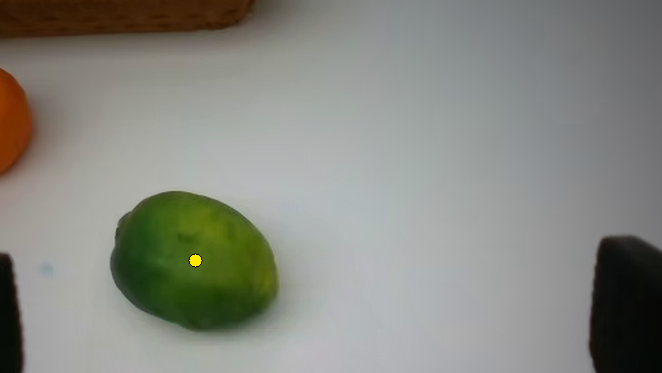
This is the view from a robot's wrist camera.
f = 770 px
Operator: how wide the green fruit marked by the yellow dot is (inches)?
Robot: About 3.3 in.
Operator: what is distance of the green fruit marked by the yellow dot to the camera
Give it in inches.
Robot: About 14.2 in.
